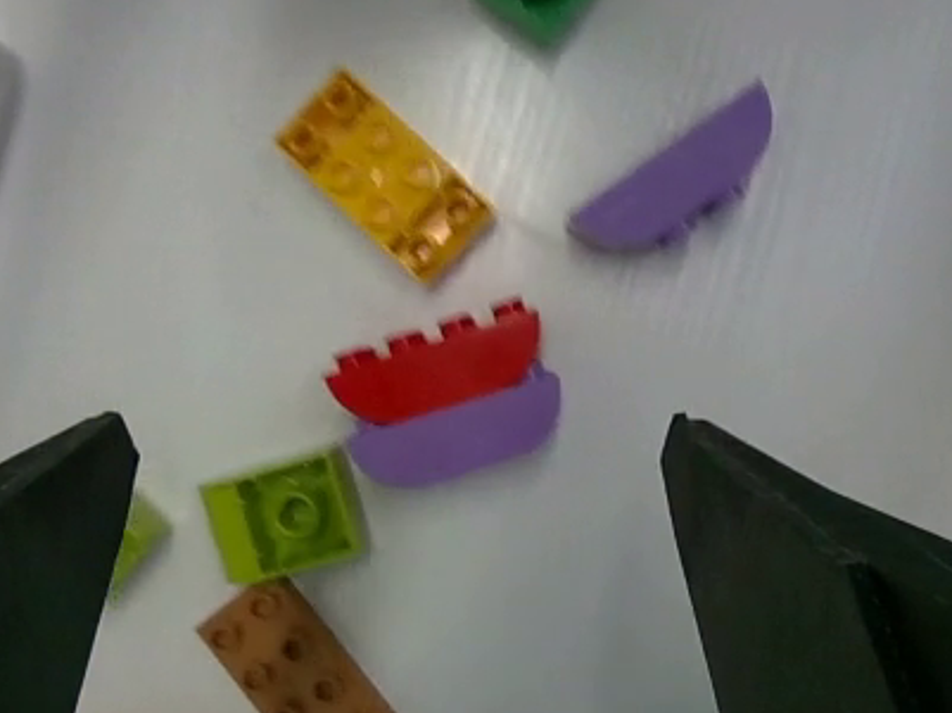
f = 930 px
Suppose the robot spins its wrist half a turn around the camera's viewing axis. Would the purple curved brick @ (651, 207) then appear right or left of the yellow brick @ (371, 165)?
[a] left
[b] right
-> [a]
Suppose a light puff of air blows the yellow brick @ (371, 165) slightly toward the camera's right. Do the yellow brick @ (371, 165) and the purple curved brick @ (651, 207) end up further apart or closer together?
[a] closer together
[b] further apart
-> [a]
